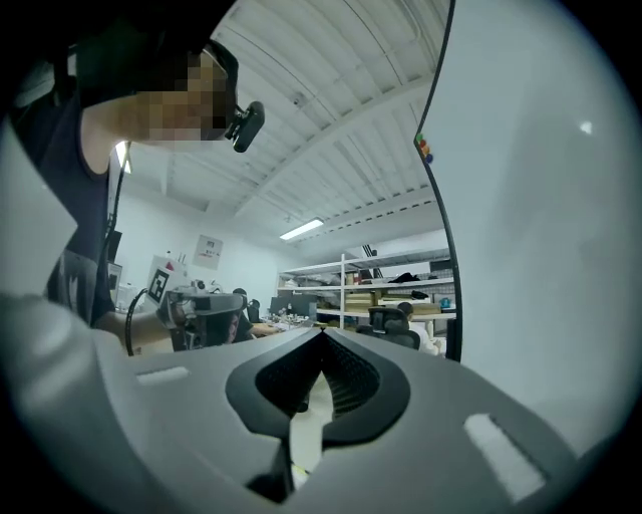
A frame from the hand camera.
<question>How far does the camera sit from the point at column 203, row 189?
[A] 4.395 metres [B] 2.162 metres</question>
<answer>[B] 2.162 metres</answer>
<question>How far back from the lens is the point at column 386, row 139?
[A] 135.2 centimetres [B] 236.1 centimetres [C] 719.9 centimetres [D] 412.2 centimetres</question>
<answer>[A] 135.2 centimetres</answer>
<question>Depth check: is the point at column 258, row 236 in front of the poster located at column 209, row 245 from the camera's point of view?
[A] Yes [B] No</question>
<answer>[B] No</answer>
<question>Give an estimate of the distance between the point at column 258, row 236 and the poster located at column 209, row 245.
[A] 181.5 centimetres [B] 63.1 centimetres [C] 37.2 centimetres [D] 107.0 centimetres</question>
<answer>[D] 107.0 centimetres</answer>
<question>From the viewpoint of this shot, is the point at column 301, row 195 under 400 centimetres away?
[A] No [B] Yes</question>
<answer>[B] Yes</answer>
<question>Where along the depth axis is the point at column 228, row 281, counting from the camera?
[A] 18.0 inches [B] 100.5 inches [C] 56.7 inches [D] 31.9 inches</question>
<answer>[B] 100.5 inches</answer>
